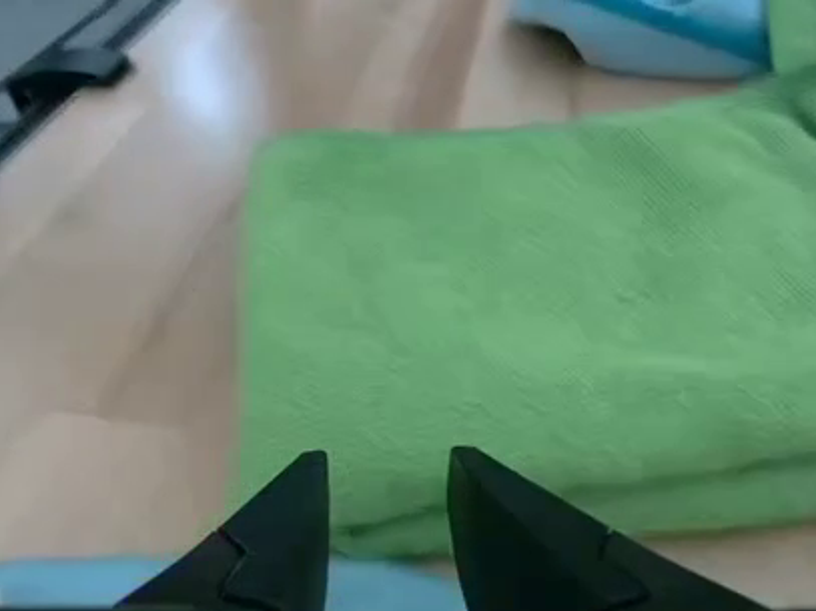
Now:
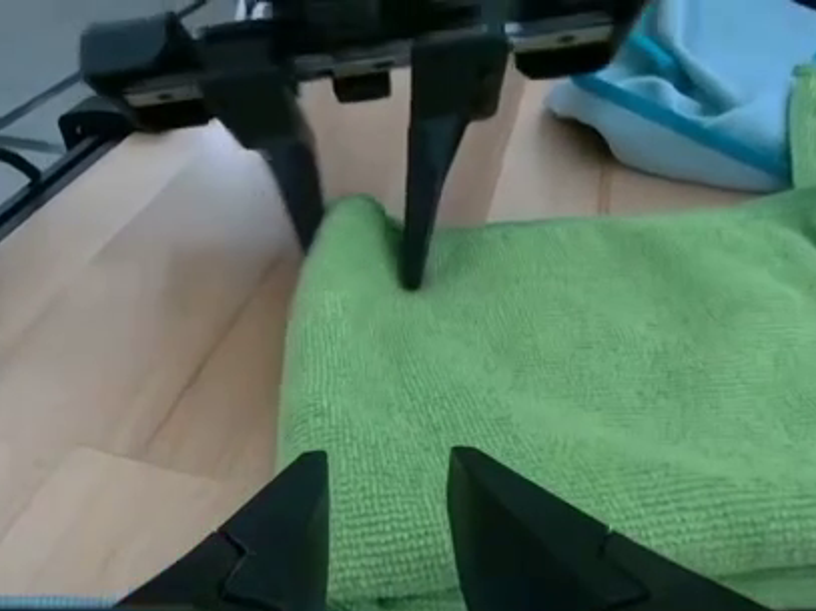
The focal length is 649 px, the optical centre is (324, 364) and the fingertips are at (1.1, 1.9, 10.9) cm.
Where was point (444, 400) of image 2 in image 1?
[412, 323]
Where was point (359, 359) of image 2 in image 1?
[321, 288]
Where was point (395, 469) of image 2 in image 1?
[364, 397]
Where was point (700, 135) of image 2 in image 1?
[671, 25]
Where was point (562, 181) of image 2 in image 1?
[530, 89]
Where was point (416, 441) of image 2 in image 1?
[384, 367]
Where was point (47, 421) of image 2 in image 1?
[11, 389]
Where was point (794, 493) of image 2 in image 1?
[784, 386]
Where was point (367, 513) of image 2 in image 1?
[337, 443]
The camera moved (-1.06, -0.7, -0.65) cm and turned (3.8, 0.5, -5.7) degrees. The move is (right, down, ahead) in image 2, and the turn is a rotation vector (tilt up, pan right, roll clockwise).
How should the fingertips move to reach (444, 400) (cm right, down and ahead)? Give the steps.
Same point in image 1: (412, 323)
Lens distortion: small
Corrected for the turn = (412, 323) rotated by (-3.8, -0.5, 5.7) degrees = (408, 375)
Disparity in x = 408 - 444 = -36 px
Pixels from centre = 408 - 324 = 84 px
Depth = (focal length * move right - pixels from centre * move ahead) / disparity = (649 * (-1.06) - 84 * (-0.65)) / (-36) = (-687.94 - (-54.6)) / (-36) = -633.34 / (-36) = 17.6 cm
Right of the camera = (x - centre x) * depth / focal length = (444 - 324) * 17.6 / 649 = 3.3 cm
Down from the camera = (y - centre y) * depth / focal length = (400 - 364) * 17.6 / 649 = 1.0 cm
From the fingertips = (right, down, depth) - fingertips = (3.3, 1.0, 17.6) - (1.1, 1.9, 10.9) = (2.2, -0.9, 6.7) cm
Between the fingers? no
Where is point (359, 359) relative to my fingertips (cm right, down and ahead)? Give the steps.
Same point in image 1: (321, 288)
Lens distortion: small
Corrected for the turn = (321, 288) rotated by (-3.8, -0.5, 5.7) degrees = (321, 331)
Disparity in x = 321 - 359 = -38 px
Pixels from centre = 321 - 324 = -3 px
Depth = (focal length * move right - pixels from centre * move ahead) / disparity = (649 * (-1.06) - (-3) * (-0.65)) / (-38) = (-687.94 - 1.95) / (-38) = -689.89 / (-38) = 18.2 cm
Right of the camera = (x - centre x) * depth / focal length = (359 - 324) * 18.2 / 649 = 1.0 cm
Down from the camera = (y - centre y) * depth / focal length = (359 - 364) * 18.2 / 649 = -0.1 cm
From the fingertips = (right, down, depth) - fingertips = (1.0, -0.1, 18.2) - (1.1, 1.9, 10.9) = (-0.1, -2.0, 7.3) cm
Between the fingers? no
